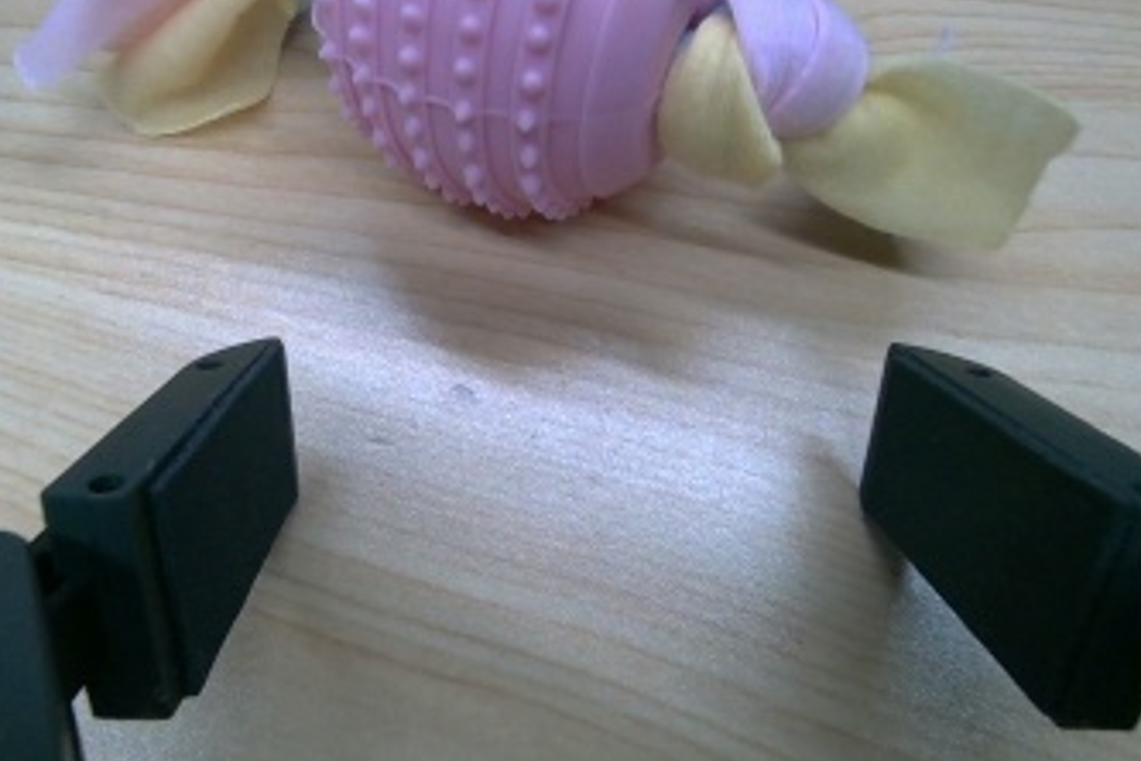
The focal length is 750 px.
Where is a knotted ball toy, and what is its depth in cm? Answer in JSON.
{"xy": [539, 66], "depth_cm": 8.6}
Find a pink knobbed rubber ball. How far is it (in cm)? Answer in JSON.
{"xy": [498, 46], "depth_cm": 8.6}
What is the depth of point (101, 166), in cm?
12.9
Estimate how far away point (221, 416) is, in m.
0.069
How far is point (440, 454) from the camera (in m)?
0.104
